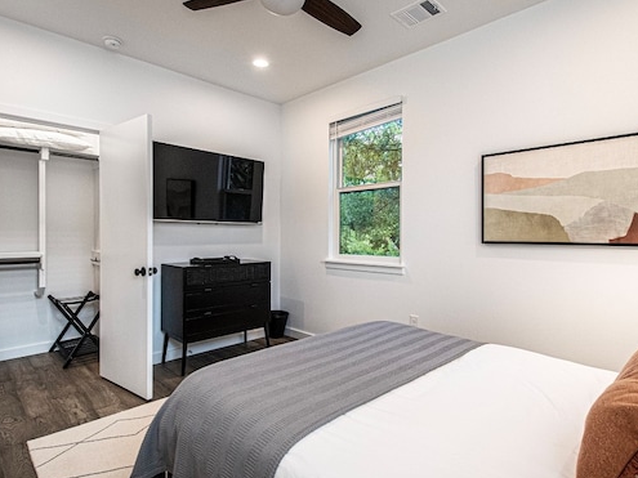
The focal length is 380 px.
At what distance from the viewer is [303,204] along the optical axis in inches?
170

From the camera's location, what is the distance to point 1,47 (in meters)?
2.79

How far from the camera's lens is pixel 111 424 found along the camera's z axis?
2.46 metres

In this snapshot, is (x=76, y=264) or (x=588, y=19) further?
(x=76, y=264)

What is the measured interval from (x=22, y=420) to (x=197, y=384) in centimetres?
183

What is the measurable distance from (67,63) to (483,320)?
3.81 metres

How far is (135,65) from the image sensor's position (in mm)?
3442

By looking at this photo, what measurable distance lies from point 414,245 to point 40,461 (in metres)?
2.86

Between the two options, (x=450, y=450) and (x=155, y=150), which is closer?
(x=450, y=450)

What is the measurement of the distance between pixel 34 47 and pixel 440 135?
126 inches

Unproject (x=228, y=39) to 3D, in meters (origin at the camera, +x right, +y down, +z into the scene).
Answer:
(-0.71, -1.58, 3.06)

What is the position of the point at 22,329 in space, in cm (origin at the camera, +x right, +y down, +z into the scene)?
(-293, 90, 382)

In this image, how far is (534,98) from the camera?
8.51 ft

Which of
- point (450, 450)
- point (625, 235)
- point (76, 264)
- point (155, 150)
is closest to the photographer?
point (450, 450)

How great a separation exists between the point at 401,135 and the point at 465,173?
76cm

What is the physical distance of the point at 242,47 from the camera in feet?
10.4

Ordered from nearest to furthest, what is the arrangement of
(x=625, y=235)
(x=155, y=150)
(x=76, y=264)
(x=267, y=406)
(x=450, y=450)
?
(x=450, y=450) → (x=267, y=406) → (x=625, y=235) → (x=155, y=150) → (x=76, y=264)

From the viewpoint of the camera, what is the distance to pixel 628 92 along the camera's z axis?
2.23 meters

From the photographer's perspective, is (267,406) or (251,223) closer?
(267,406)

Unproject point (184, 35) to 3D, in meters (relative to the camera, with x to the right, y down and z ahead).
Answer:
(-1.04, -1.59, 3.01)

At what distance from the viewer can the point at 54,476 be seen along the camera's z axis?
1928 millimetres

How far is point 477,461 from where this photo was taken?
3.32 ft

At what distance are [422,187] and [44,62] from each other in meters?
3.13
